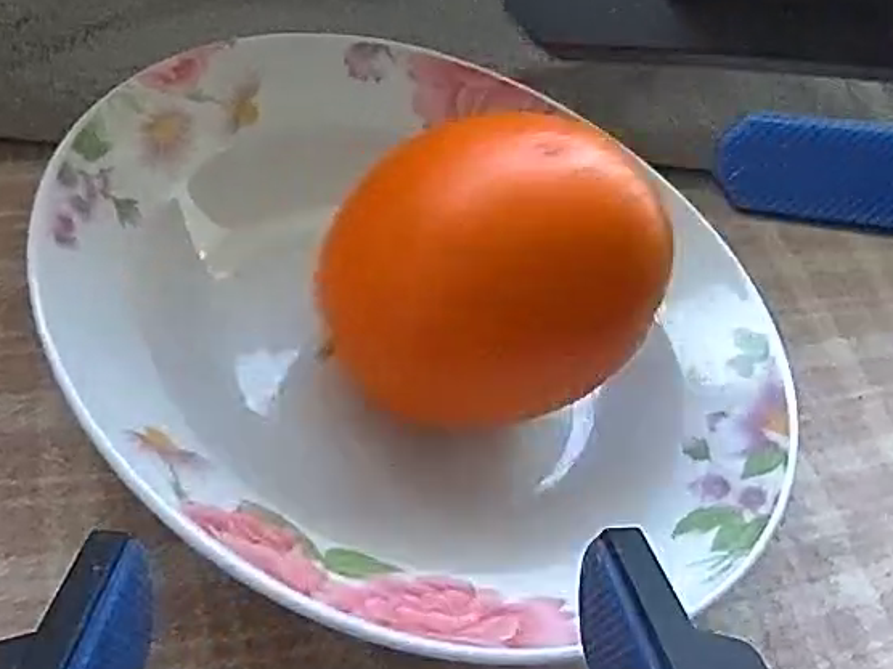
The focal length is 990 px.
Q1. If someone accidentally deleted half the image and the part of the white floral bowl seen at column 135, row 130 survived, which half went, left or right?
A1. right

Q2. Sharing only one half of the picture, left or right, which half would mostly leave out the white floral bowl seen at column 135, row 130?
A2. right

